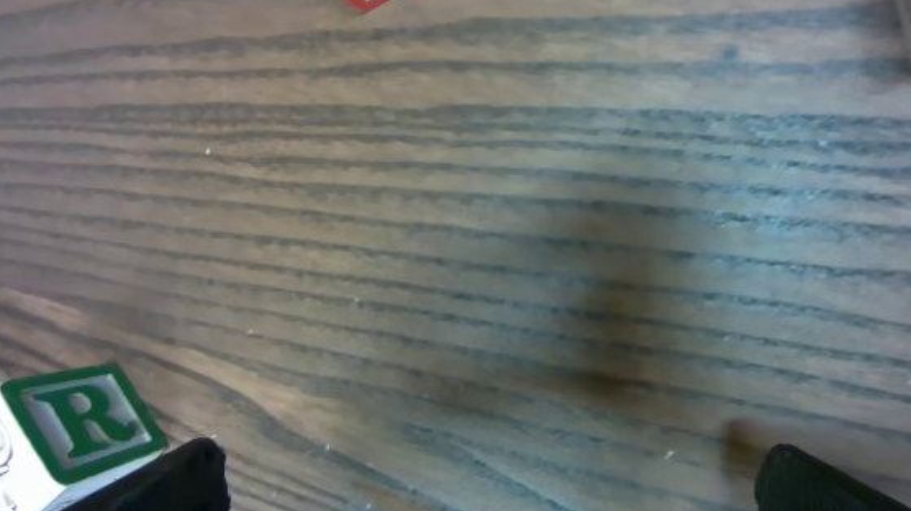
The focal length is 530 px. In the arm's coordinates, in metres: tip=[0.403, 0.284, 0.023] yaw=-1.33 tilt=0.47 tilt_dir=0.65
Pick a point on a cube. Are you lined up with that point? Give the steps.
Cube: at (74, 433)
Spot straight below the gripper: (530, 424)
Gap right in the picture ≈ -0.108 m
Gap up in the picture ≈ -0.004 m
Picture right, in the arm's axes = (cos(yaw), sin(yaw)) = (cos(-1.33), sin(-1.33)) = (0.238, -0.971)
Picture up, in the arm's axes = (-sin(yaw), cos(yaw)) = (0.971, 0.238)
Move = gap right · picture right + gap up · picture up = -0.108 · (0.238, -0.971) + (-0.004) · (0.971, 0.238) = (-0.030, 0.104) m
Target = tip + move = (0.403, 0.284) + (-0.030, 0.104) = (0.373, 0.388) m
Distance to move = √((-0.030)² + 0.104²) = 0.108 m
Lined up (within 0.02 m)? 0.108 ≥ 0.02, so no
